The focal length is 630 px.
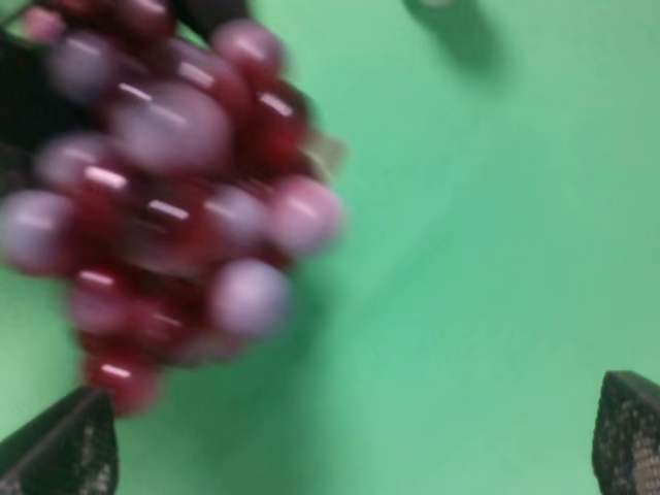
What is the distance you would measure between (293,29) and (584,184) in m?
0.207

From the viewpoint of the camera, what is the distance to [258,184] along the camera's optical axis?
207mm

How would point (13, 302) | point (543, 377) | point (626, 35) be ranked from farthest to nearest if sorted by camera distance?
point (626, 35) → point (543, 377) → point (13, 302)

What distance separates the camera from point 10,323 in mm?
328

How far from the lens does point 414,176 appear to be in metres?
0.380

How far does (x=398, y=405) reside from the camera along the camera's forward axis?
1.175 ft

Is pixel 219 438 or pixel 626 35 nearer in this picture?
pixel 219 438

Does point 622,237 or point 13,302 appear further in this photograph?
point 622,237

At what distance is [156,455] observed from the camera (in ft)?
1.080

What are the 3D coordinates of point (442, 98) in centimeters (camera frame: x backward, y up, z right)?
(-39.2, 9.4, 6.9)

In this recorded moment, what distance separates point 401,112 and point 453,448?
7.87 inches

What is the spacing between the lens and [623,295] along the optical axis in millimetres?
395

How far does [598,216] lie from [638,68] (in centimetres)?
11.0

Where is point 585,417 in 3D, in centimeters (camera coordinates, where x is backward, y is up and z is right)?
(-37.8, -10.0, 15.1)

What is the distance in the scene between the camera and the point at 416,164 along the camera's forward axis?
0.382m

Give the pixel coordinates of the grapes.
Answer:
(164,206)

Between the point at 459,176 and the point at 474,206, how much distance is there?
21 mm

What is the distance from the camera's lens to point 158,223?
19.2 centimetres
